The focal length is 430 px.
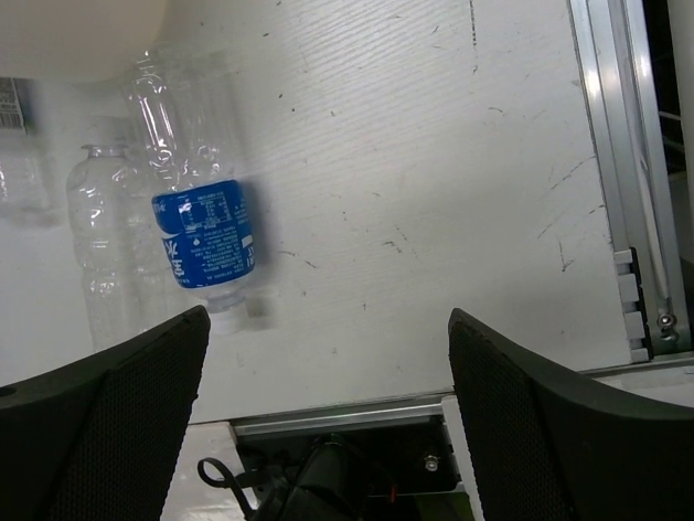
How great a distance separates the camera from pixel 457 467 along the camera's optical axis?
0.362 metres

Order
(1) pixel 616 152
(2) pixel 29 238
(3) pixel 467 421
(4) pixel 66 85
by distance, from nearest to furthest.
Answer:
(3) pixel 467 421, (1) pixel 616 152, (4) pixel 66 85, (2) pixel 29 238

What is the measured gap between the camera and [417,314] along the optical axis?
341 mm

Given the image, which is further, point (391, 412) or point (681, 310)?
point (391, 412)

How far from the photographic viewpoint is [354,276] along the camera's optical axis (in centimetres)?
34.5

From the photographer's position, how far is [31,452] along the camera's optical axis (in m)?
0.065

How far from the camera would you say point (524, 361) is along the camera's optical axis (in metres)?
0.096

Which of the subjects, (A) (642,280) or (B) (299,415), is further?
(B) (299,415)

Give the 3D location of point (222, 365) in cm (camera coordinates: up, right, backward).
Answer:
(-9.8, -11.6, -40.0)

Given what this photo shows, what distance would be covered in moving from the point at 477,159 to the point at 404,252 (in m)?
0.084

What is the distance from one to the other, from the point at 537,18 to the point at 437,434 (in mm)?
313

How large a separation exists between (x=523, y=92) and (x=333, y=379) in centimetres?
26.5

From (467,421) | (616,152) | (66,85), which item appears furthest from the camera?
(66,85)

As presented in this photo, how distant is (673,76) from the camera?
26.8 cm

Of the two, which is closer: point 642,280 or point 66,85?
point 642,280

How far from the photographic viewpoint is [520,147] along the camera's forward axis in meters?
0.292

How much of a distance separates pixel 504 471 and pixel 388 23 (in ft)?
0.935

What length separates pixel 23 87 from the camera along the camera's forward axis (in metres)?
0.372

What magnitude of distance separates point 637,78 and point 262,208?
0.272 meters

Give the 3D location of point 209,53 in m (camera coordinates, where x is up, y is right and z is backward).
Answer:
(0.156, -0.104, -0.326)

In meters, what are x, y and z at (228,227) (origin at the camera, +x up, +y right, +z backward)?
(0.023, -0.084, -0.309)

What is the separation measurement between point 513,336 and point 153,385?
0.931 feet

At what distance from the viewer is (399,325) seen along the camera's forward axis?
347 mm
